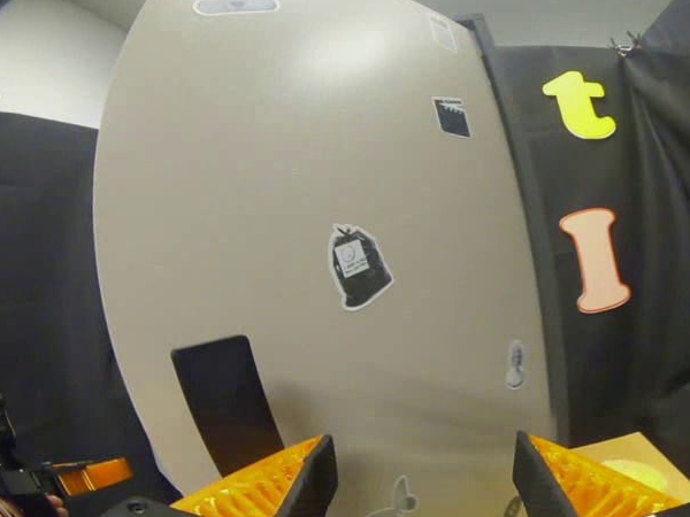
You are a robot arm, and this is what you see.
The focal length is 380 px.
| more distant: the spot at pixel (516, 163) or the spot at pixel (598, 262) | The spot at pixel (598, 262). |
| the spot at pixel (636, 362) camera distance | 78 cm. |
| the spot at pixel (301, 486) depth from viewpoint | 10 cm. |
